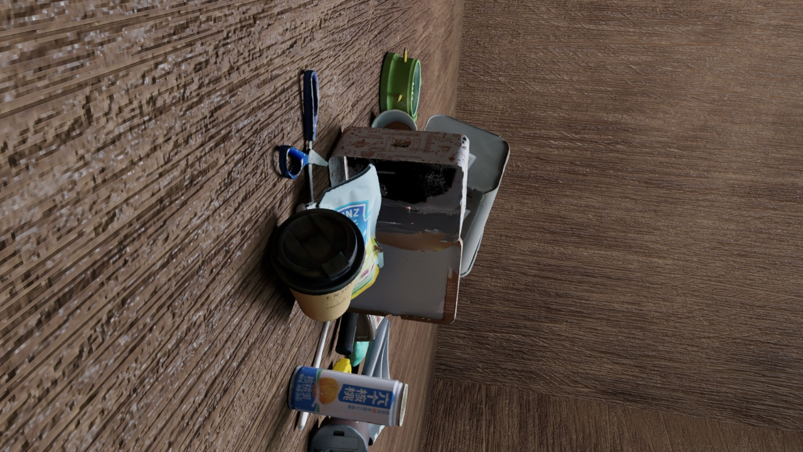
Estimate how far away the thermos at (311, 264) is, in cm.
60.2
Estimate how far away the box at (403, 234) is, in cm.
79.3
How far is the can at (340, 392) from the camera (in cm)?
68.4
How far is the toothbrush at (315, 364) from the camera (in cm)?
76.5
